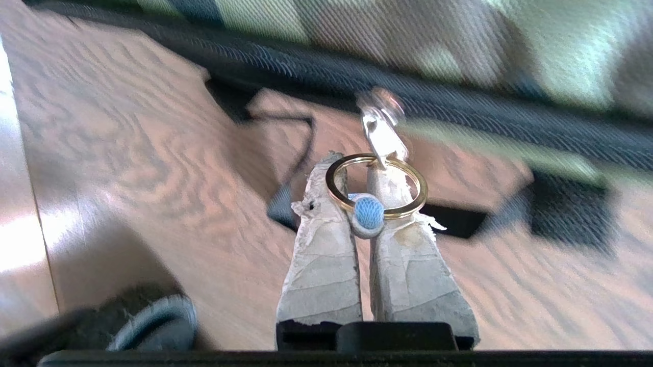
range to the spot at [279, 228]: 33.5 centimeters.
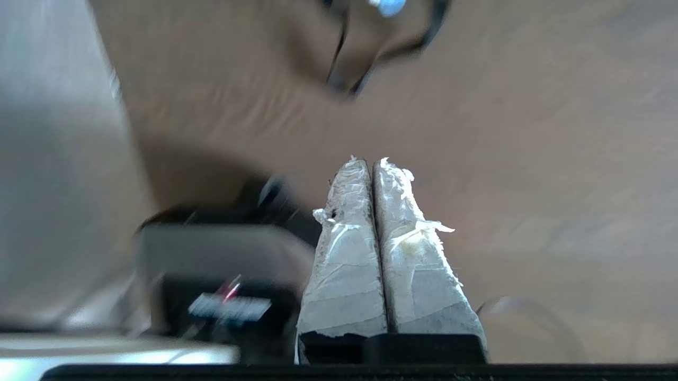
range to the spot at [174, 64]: 68.3 centimeters.
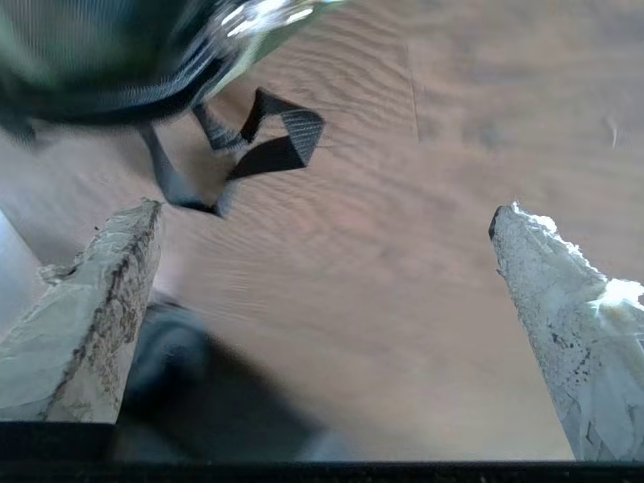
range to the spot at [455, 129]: 26.9 centimeters.
